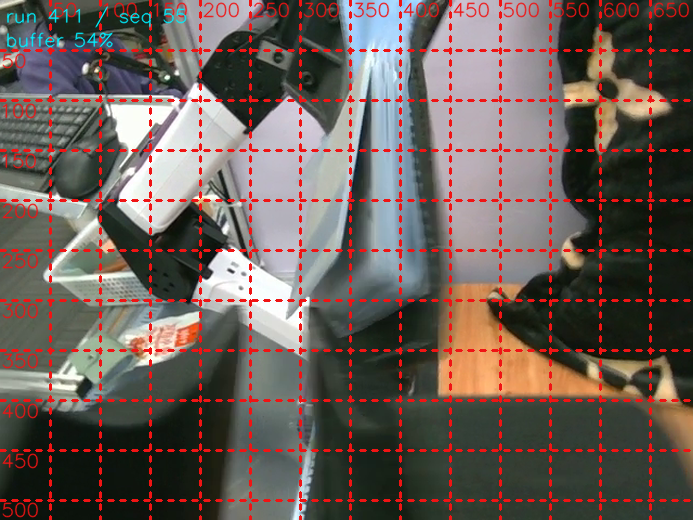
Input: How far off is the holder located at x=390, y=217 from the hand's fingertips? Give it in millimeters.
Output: 63 mm
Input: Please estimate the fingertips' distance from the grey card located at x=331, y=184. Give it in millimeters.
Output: 52 mm
